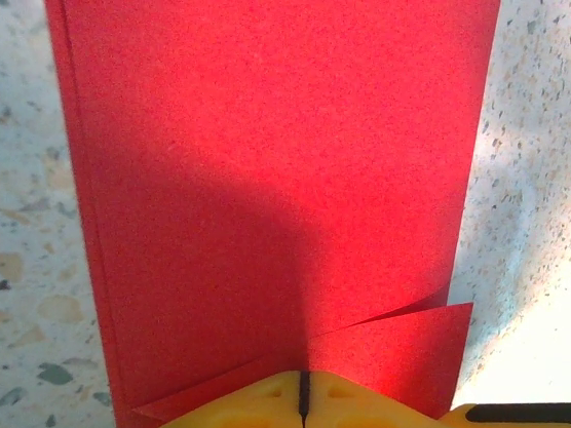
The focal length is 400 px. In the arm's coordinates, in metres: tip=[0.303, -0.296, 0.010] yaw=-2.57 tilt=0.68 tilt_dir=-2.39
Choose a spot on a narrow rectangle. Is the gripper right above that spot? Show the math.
Narrow rectangle: pixel (278, 154)
Spot straight below the gripper: (299, 388)
Gap right in the picture ~ -0.005 m
Gap up in the picture ~ 0.055 m
Picture right, in the arm's axes = (cos(yaw), sin(yaw)) = (cos(-2.57), sin(-2.57)) = (-0.841, -0.541)
Picture up, in the arm's axes = (-sin(yaw), cos(yaw)) = (0.541, -0.841)
Move = gap right * picture right + gap up * picture up = -0.005 * (-0.841, -0.541) + 0.055 * (0.541, -0.841) = (0.034, -0.044) m
Goal = tip + move = (0.303, -0.296) + (0.034, -0.044) = (0.337, -0.340) m
Distance to move = sqrt(0.034**2 + (-0.044)**2) = 0.056 m
Lined up (within 0.02 m)? 0.056 >= 0.02, so no
